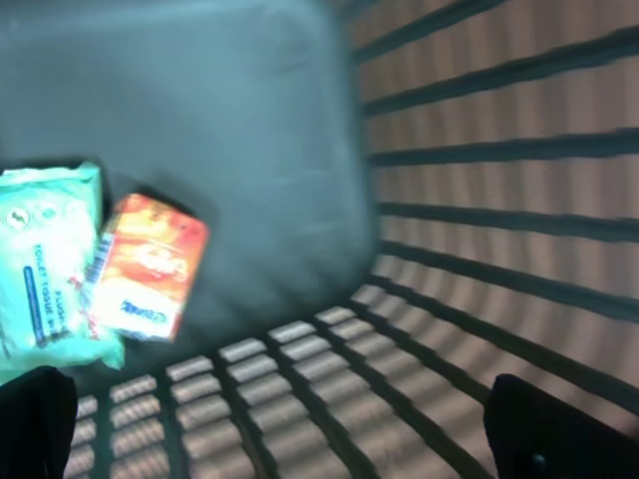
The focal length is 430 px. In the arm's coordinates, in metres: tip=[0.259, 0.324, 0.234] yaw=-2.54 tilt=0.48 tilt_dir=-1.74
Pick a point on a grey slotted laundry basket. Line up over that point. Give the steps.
Grey slotted laundry basket: at (531, 104)
Going straight down, the gripper lands at: (175, 263)
Offset right in the image ≈ 0.143 m
Offset up in the image ≈ 0.084 m
Image right, in the arm's axes = (cos(yaw), sin(yaw)) = (cos(-2.54), sin(-2.54)) = (-0.824, -0.566)
Image up, in the arm's axes = (-sin(yaw), cos(yaw)) = (0.566, -0.824)
Move = offset right × image right + offset up × image up = 0.143 × (-0.824, -0.566) + 0.084 × (0.566, -0.824) = (-0.070, -0.150) m
New position = tip + move = (0.259, 0.324) + (-0.070, -0.150) = (0.189, 0.174) m
Length of the move = √((-0.070)² + (-0.150)²) = 0.166 m
Lined up before the move (within 0.02 m)? 0.166 ≥ 0.02, so no
